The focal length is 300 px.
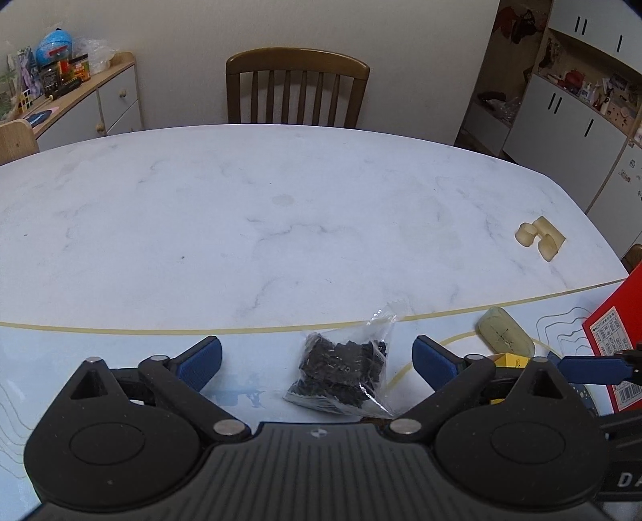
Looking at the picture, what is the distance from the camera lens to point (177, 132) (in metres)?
0.345

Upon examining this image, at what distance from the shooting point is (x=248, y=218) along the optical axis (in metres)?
0.247

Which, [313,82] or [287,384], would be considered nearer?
[287,384]

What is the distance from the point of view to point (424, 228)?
10.66 inches

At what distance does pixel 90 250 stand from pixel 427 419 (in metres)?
0.265

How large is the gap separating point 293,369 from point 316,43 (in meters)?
1.003

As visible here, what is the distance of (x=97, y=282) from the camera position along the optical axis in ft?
0.605

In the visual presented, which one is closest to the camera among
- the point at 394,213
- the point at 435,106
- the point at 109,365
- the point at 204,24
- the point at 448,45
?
the point at 109,365

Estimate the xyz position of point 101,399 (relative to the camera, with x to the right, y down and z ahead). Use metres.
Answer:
(-0.056, 0.034, 0.057)

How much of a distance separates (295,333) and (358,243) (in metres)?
0.098

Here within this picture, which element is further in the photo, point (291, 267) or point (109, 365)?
point (291, 267)

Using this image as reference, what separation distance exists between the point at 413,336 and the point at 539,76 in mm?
2599

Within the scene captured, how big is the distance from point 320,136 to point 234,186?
0.505 feet

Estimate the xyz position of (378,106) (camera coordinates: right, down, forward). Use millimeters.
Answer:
(228, -606, 1001)

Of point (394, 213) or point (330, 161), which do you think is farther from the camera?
point (330, 161)

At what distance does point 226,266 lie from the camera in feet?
0.695

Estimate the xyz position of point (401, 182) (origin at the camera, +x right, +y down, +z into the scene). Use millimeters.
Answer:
(93, -94, 319)

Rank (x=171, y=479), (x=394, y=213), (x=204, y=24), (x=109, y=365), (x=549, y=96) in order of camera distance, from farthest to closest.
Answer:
(x=549, y=96) → (x=204, y=24) → (x=394, y=213) → (x=109, y=365) → (x=171, y=479)

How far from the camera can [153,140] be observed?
0.327m

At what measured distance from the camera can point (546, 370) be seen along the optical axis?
0.237ft

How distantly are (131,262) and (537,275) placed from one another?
14.93 inches

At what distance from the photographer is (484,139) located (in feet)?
7.563

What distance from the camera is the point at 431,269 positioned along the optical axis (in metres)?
0.236
